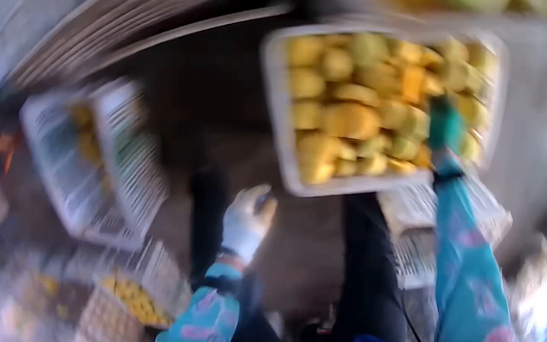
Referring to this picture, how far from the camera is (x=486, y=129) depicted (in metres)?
0.463

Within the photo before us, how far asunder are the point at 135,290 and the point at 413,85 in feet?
4.166

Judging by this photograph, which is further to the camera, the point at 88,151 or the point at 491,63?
the point at 88,151

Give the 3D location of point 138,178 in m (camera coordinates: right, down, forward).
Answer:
(-0.418, 0.025, 0.718)

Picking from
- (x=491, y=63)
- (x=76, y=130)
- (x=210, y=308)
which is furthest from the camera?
(x=76, y=130)

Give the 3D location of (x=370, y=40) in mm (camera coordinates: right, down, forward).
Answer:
(173, -230, 392)

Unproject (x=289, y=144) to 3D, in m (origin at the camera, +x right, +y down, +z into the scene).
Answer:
(0.031, -0.054, 0.512)

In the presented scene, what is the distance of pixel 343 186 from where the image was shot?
0.583 metres

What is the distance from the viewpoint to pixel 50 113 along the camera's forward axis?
588mm

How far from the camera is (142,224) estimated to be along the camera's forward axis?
0.763 metres

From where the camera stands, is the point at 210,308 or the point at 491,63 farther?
the point at 491,63

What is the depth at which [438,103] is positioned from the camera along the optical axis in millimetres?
364

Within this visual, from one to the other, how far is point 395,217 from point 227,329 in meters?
0.542

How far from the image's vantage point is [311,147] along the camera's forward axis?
523 millimetres

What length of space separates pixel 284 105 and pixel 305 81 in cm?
5.8

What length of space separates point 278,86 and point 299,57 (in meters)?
0.066

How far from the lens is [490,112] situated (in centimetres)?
43.9

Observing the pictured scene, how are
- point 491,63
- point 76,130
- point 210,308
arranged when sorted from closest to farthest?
1. point 210,308
2. point 491,63
3. point 76,130

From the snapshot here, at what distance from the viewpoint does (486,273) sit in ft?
0.729

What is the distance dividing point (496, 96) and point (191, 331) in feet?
2.512

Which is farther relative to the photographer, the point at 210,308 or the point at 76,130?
the point at 76,130

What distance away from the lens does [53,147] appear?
632 mm

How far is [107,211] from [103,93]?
20.73 inches
